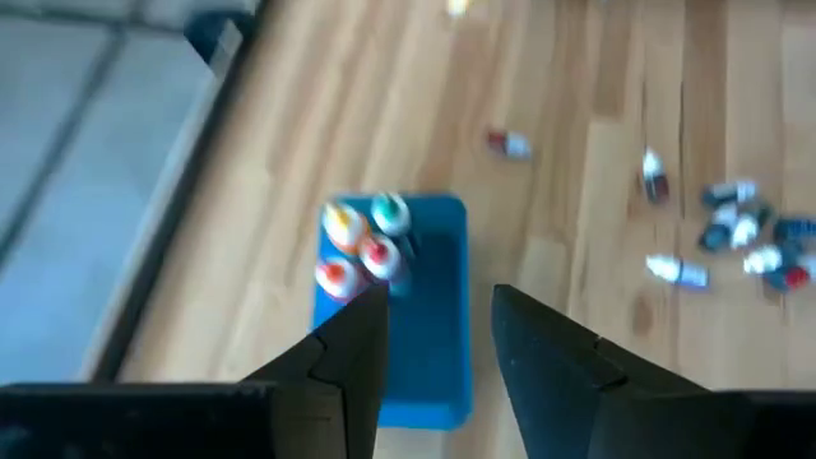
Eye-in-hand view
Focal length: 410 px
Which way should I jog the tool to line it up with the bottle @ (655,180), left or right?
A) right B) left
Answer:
A
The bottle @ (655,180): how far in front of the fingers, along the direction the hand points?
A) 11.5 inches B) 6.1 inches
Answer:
A
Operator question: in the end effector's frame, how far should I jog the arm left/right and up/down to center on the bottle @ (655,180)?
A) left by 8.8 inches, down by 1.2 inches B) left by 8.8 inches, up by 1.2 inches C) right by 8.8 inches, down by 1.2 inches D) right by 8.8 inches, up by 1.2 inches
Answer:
C
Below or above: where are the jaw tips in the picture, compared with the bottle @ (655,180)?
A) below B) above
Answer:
A
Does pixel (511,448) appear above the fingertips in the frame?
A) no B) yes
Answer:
A
